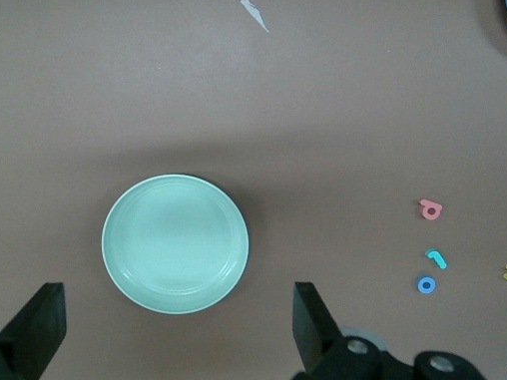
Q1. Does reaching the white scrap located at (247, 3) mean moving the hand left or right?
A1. right

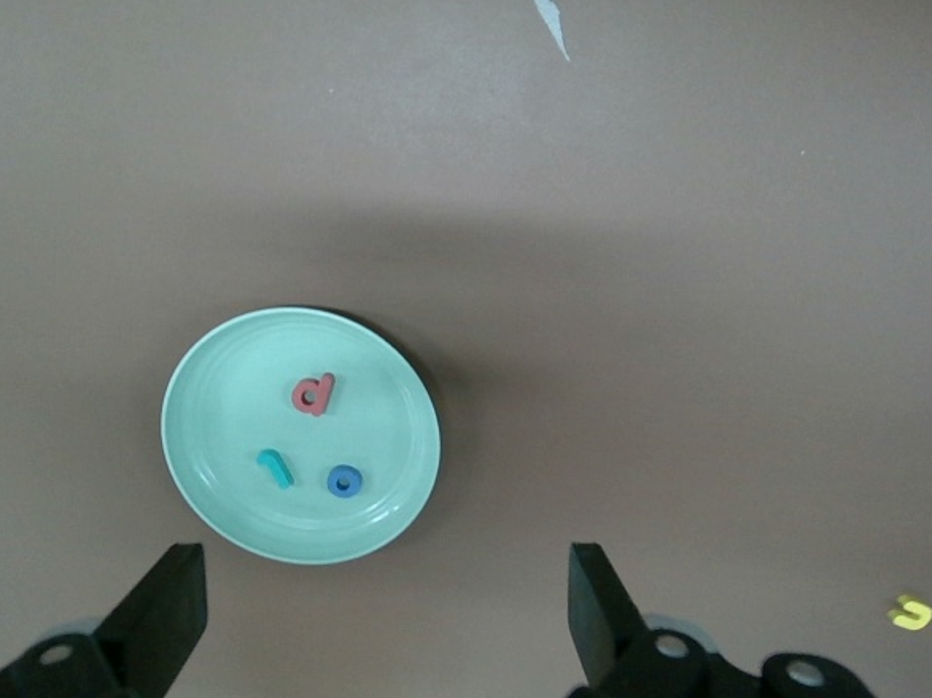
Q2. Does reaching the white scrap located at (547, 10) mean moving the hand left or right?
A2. right

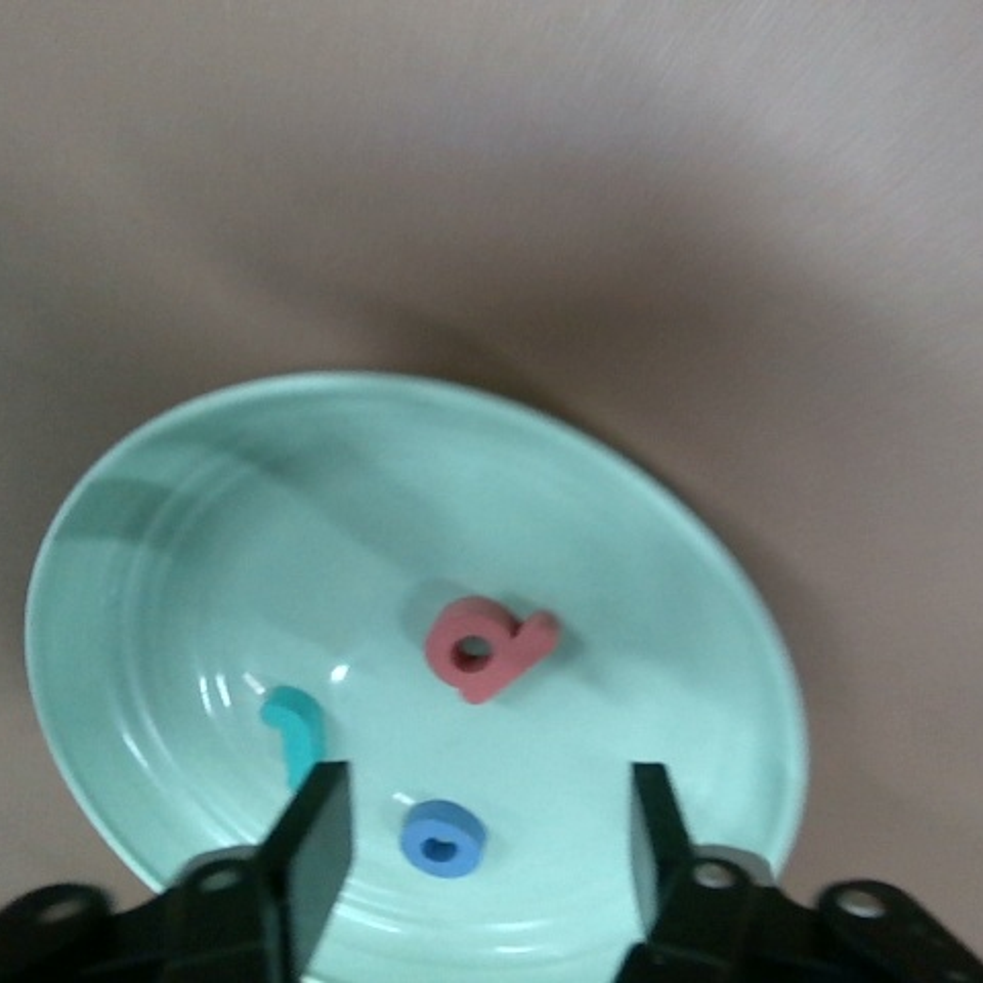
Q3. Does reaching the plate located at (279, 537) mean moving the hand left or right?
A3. left

